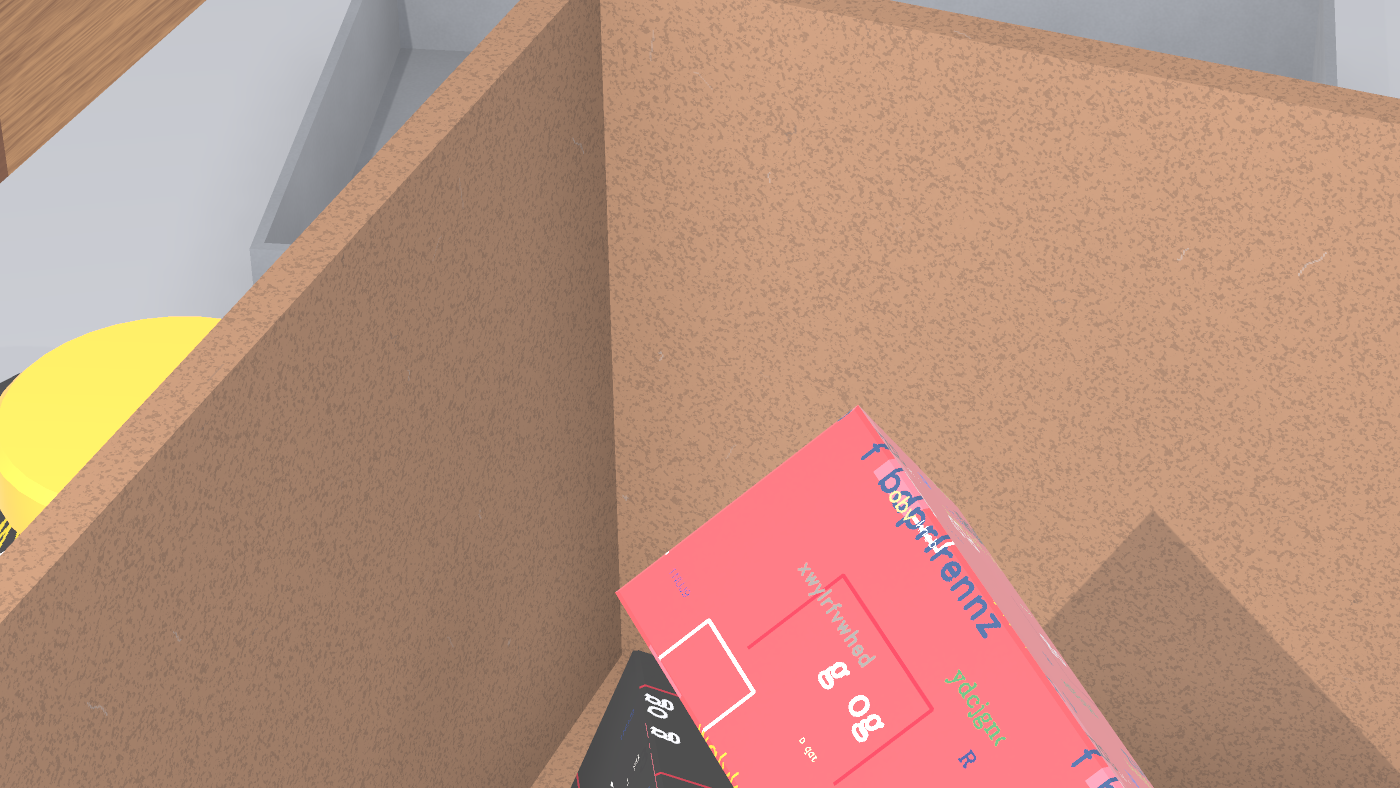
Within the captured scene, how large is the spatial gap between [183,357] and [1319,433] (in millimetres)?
211

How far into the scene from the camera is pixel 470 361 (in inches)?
26.35

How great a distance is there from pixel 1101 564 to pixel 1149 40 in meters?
0.282

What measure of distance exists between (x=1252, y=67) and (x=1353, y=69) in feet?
0.117

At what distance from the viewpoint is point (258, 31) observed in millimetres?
1010

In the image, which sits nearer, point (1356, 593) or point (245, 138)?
point (1356, 593)

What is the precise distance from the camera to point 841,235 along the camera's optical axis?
0.697 meters

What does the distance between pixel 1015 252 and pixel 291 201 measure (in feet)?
0.813

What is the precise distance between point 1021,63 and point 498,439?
122 millimetres

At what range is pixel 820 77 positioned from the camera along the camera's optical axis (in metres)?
0.679

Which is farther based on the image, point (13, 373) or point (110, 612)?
point (13, 373)

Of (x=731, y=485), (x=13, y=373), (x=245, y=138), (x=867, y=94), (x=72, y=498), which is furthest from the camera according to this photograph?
(x=245, y=138)

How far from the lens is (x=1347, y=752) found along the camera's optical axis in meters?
0.717

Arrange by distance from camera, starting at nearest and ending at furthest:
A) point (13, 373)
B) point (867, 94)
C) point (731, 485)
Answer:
point (867, 94), point (731, 485), point (13, 373)

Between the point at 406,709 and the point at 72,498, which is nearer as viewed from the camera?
the point at 72,498

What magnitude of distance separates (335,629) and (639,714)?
2.37 inches

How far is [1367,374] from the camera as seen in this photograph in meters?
0.667

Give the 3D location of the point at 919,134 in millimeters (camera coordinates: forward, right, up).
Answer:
(677, 41, 48)

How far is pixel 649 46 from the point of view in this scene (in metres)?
0.691

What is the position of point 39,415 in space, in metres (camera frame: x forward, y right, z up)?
(0.655, -0.119, -0.004)

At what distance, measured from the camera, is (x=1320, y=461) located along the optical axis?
68.2 cm

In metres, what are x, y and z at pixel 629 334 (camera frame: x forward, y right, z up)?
(0.732, -0.014, 0.012)

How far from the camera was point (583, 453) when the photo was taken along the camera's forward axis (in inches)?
28.90
